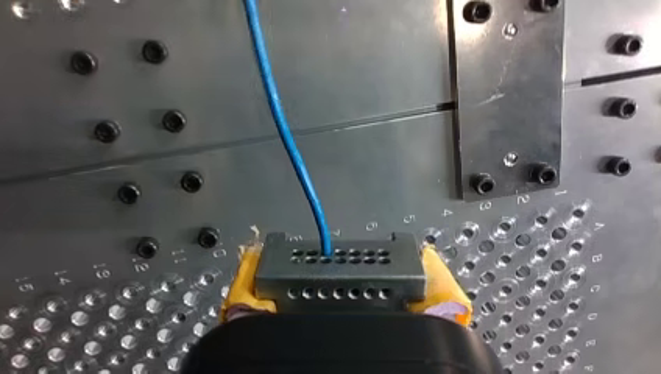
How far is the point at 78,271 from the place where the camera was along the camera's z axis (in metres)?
0.24

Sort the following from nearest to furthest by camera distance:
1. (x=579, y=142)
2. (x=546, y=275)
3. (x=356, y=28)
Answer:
(x=356, y=28), (x=579, y=142), (x=546, y=275)

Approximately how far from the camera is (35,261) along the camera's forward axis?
0.771ft

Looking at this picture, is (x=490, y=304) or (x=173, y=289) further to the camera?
(x=490, y=304)

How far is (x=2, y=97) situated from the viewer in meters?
0.20

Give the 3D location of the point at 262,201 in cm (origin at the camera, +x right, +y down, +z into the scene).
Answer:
(-3.5, 0.1, 23.3)

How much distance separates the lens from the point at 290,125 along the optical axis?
0.722 ft

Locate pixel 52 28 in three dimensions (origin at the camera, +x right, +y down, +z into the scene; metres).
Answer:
(-0.117, -0.072, 0.197)

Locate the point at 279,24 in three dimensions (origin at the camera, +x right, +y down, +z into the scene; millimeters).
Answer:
(-23, -76, 203)

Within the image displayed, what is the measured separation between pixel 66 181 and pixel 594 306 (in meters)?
0.29

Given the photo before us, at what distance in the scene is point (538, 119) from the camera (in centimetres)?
22.4

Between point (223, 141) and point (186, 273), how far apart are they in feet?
0.24

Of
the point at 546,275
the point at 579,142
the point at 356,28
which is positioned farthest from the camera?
the point at 546,275

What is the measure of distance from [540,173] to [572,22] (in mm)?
70

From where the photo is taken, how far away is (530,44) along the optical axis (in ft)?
0.69

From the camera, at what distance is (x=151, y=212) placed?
0.23 m

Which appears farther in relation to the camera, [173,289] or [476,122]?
[173,289]

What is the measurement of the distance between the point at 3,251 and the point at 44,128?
69 millimetres

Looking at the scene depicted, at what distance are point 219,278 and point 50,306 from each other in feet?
0.29

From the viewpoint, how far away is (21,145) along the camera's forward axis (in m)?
0.21

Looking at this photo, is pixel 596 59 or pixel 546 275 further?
pixel 546 275

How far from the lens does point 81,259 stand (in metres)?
0.24
